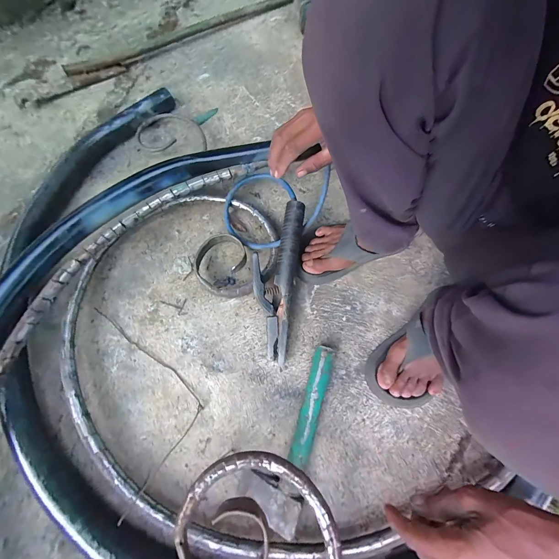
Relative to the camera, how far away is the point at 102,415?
446 millimetres

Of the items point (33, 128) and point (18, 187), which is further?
point (33, 128)

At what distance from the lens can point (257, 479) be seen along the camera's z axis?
16.11 inches

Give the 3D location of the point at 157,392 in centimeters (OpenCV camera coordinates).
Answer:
(-20.4, 18.8, 45.9)

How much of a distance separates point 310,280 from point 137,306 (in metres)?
0.320

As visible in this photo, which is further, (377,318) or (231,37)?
(231,37)

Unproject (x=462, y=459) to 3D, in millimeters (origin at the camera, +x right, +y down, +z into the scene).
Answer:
(292, 288, 440)

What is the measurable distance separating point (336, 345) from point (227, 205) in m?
0.342

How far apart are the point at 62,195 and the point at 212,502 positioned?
1.987 feet

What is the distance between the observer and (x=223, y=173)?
0.493 metres

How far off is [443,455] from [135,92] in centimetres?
99.7

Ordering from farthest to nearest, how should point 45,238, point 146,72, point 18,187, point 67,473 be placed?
point 146,72 → point 18,187 → point 45,238 → point 67,473

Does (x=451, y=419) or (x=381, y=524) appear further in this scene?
(x=451, y=419)

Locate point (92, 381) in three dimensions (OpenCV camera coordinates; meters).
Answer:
(-0.314, 0.171, 0.462)

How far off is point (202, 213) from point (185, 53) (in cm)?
49.9

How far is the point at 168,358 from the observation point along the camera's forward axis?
475 mm

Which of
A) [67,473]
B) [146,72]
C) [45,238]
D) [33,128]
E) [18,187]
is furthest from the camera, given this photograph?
[146,72]

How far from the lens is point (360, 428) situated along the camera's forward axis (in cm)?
45.1

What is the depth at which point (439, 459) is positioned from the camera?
0.438m

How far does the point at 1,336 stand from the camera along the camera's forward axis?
420mm

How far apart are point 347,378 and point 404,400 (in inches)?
3.61

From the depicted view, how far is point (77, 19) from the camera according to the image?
76.4 cm

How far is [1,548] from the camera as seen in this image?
1.280ft
